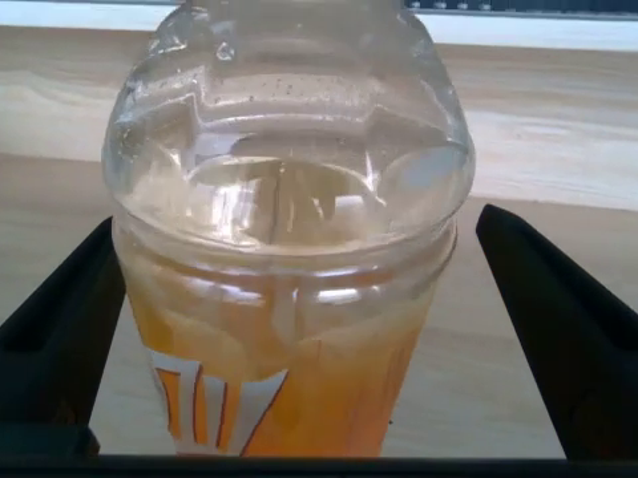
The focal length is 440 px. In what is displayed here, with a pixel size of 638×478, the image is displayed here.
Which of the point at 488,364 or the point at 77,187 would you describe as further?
the point at 77,187

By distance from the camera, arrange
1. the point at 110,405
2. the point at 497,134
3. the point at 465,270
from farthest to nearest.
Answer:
the point at 497,134, the point at 465,270, the point at 110,405

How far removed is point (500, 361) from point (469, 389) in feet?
0.11

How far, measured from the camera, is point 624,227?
44.7cm

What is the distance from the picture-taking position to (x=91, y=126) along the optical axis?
1.660 feet

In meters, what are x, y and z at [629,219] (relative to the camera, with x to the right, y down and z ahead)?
(0.308, -0.019, 0.463)

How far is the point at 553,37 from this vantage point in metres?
0.33

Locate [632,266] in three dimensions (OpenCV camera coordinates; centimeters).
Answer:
(25.9, 2.3, 38.7)

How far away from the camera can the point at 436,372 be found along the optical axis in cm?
26.3

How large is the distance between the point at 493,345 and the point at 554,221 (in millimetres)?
217

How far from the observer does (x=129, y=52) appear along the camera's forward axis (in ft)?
1.49

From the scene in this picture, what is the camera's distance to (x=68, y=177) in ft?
1.51

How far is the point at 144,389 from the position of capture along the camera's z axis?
23.0cm

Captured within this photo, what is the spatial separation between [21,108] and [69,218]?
0.763 feet

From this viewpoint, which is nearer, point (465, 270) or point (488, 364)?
point (488, 364)

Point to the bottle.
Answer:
(283,266)

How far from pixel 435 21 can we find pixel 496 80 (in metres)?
0.12

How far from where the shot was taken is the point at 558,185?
0.48m
